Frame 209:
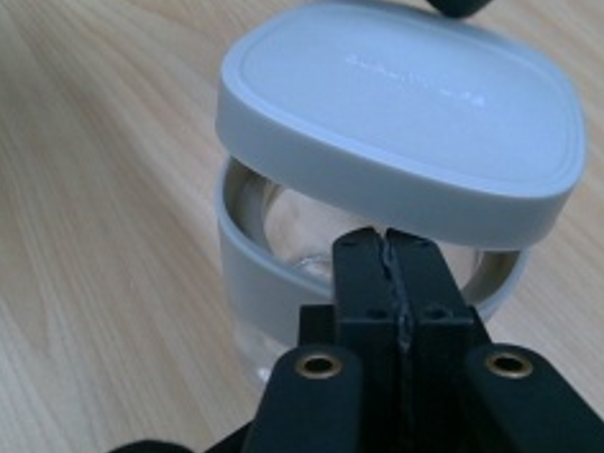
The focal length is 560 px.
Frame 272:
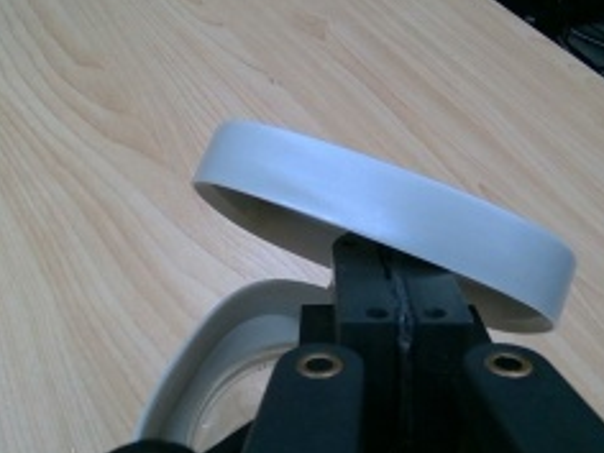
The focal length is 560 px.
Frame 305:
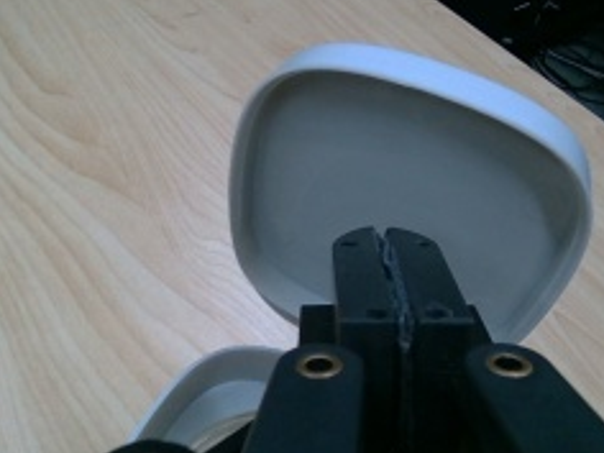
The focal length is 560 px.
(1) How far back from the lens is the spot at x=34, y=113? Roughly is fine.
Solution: Approximately 348 mm.
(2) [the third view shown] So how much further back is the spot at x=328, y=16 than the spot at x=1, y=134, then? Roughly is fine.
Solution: Approximately 142 mm.
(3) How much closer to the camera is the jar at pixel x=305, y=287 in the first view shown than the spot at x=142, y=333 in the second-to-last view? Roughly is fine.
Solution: 139 mm.
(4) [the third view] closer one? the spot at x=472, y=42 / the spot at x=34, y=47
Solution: The spot at x=34, y=47.
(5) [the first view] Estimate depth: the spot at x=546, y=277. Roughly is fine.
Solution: Approximately 242 mm.
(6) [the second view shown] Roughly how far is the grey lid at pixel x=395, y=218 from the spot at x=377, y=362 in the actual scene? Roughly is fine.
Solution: Approximately 25 mm.
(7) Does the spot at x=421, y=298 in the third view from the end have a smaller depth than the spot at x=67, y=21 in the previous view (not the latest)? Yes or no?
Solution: Yes.
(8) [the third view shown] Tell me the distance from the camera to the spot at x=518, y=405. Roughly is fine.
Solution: Approximately 60 mm.
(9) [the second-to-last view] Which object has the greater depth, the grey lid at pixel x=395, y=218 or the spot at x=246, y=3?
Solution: The spot at x=246, y=3.
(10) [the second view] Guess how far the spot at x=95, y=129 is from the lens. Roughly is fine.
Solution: Approximately 340 mm.
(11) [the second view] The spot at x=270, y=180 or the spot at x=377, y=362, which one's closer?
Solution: The spot at x=377, y=362.
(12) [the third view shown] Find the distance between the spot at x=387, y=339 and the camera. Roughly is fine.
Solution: Approximately 78 mm.
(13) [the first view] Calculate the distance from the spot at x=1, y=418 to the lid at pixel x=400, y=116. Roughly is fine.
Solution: Approximately 178 mm.
